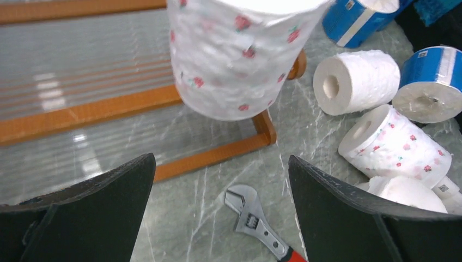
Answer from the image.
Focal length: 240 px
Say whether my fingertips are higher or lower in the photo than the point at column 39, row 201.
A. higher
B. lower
A
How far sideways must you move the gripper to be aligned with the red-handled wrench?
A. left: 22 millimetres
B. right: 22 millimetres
B
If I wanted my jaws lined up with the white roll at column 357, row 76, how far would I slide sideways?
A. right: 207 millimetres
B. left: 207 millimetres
A
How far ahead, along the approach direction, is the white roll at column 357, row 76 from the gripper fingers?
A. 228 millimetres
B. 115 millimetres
A
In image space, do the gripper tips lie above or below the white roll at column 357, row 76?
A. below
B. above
A
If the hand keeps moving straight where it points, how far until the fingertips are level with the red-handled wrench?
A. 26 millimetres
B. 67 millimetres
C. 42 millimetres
B
